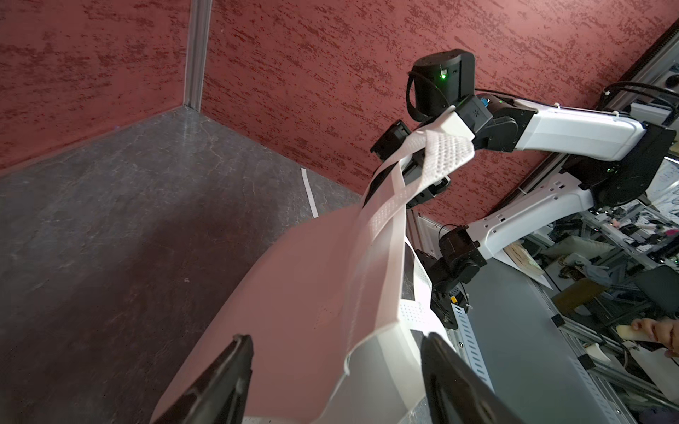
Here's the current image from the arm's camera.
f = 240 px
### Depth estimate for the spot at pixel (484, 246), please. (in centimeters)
It's about 47.3 cm away.

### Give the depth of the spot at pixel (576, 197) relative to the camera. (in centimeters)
That's 40.6 cm.

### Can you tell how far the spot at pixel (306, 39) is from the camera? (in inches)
Around 24.1 in.

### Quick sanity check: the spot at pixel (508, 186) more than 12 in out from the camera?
Yes.

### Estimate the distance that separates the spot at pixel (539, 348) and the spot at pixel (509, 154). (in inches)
Close to 19.6 in.

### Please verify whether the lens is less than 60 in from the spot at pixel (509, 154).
Yes.

